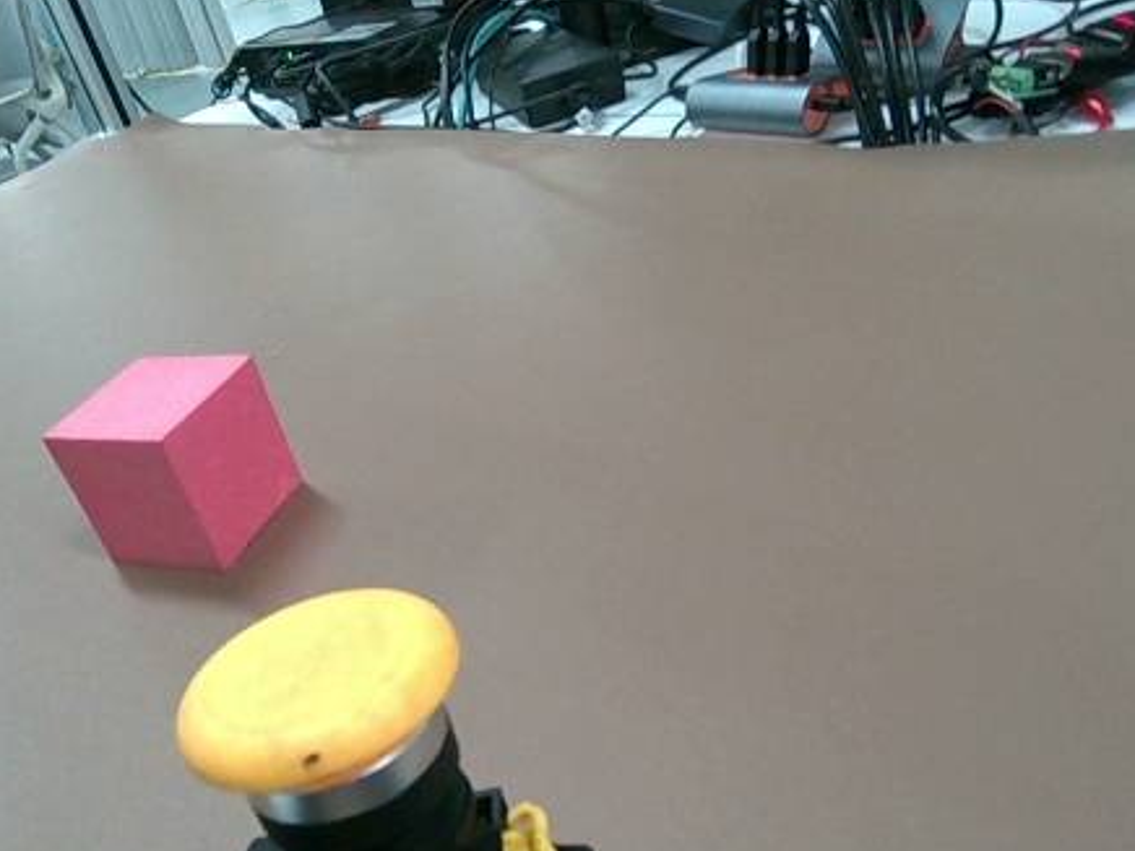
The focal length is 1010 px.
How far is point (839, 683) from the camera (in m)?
0.267
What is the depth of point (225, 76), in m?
1.141
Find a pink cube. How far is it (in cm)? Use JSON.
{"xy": [178, 461], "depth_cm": 35.0}
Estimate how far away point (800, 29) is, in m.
0.613
